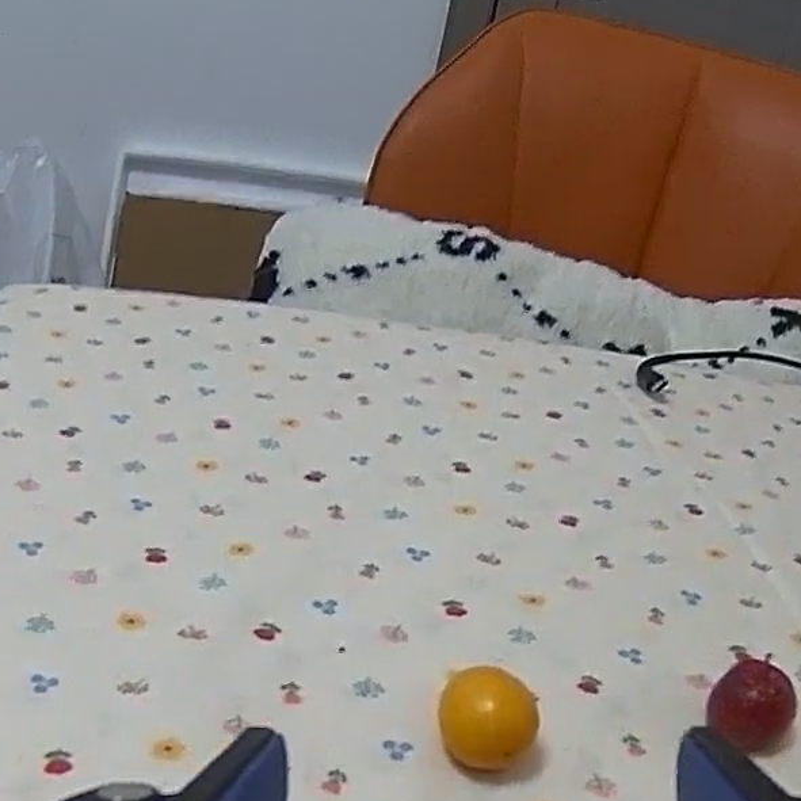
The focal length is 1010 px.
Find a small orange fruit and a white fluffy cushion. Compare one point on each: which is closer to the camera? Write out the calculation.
Small orange fruit: at (489, 716), depth ≈ 23.1 cm
White fluffy cushion: at (555, 279), depth ≈ 79.1 cm
Compare the depths: 23.1 < 79.1
Closer to the camera: small orange fruit
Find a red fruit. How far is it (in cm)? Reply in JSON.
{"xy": [751, 702], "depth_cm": 25.8}
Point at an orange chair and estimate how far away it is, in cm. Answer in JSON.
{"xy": [663, 171], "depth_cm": 86.9}
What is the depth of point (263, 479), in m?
0.34
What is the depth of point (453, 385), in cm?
43.1
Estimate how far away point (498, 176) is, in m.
0.85
